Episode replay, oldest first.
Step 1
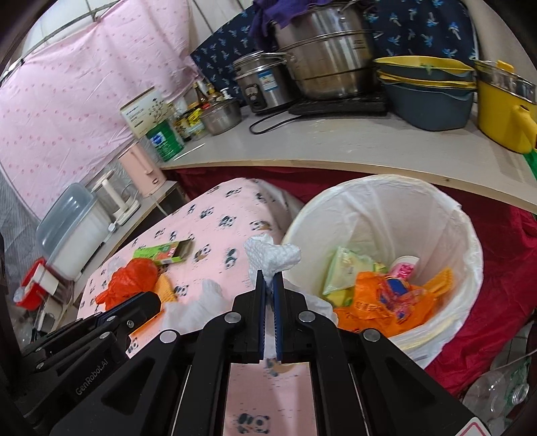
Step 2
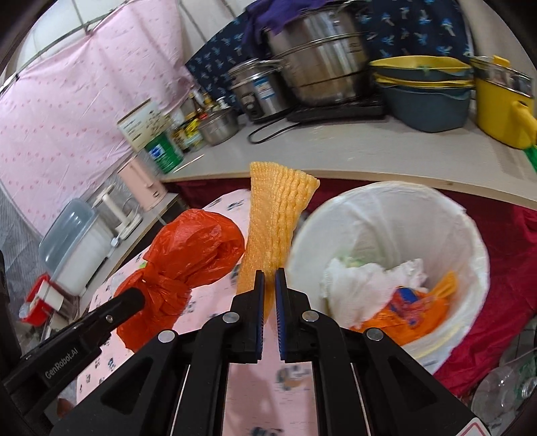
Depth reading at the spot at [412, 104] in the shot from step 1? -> That's 27.6 cm.
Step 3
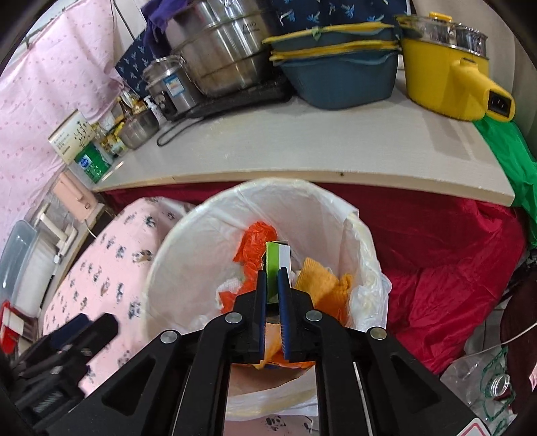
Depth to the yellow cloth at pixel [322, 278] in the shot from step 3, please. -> Roughly 20.2 cm from the viewpoint.
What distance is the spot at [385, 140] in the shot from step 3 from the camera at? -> Close to 20.6 cm.
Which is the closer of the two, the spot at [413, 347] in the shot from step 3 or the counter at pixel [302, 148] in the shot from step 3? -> The nearer one is the counter at pixel [302, 148] in the shot from step 3.
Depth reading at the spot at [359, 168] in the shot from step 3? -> Roughly 19.1 cm.
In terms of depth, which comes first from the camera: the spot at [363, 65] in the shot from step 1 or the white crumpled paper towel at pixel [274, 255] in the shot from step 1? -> Going with the white crumpled paper towel at pixel [274, 255] in the shot from step 1.
